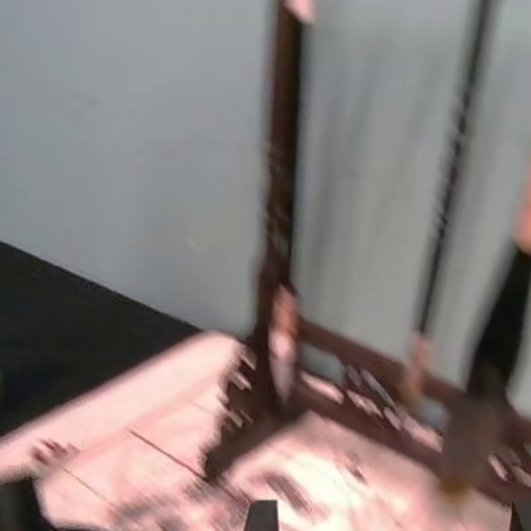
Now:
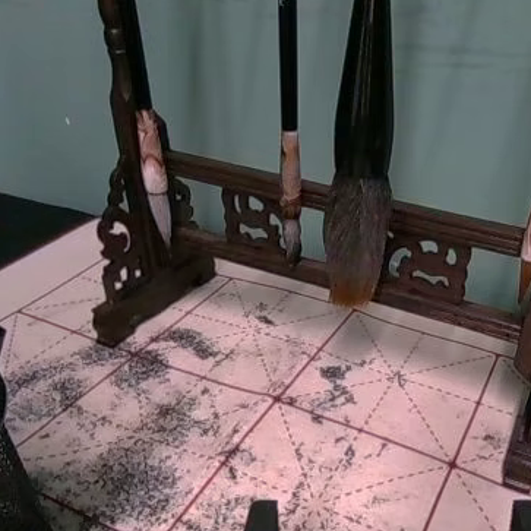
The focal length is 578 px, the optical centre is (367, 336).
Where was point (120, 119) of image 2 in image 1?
[258, 284]
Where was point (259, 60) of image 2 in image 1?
[385, 232]
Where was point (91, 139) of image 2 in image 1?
[214, 267]
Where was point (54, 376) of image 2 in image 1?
[161, 512]
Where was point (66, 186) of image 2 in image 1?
[182, 301]
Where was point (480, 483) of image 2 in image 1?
out of view
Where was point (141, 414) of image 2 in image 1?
out of view
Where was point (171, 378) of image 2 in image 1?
hidden
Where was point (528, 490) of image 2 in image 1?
out of view
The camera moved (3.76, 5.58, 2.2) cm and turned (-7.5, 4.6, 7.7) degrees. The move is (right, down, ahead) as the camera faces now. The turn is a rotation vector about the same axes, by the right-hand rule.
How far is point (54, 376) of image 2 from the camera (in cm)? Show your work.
Match in image 1: (161, 512)
Lens distortion: small
Corrected for the turn = (161, 512) rotated by (7.5, -4.6, -7.7) degrees = (136, 465)
Shift in y = 465 - 376 = 89 px
Pixels from centre = 465 - 336 = 129 px
Depth = (focal length * move down - pixels from centre * move ahead) / shift = (578 * 5.58 - 129 * 2.2) / 89 = (3225.24 - 283.8) / 89 = 2941.44 / 89 = 33.0 cm
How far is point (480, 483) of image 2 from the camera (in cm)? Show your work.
Match in image 1: out of view, so can't triangulate
Depth: about 27.6 cm
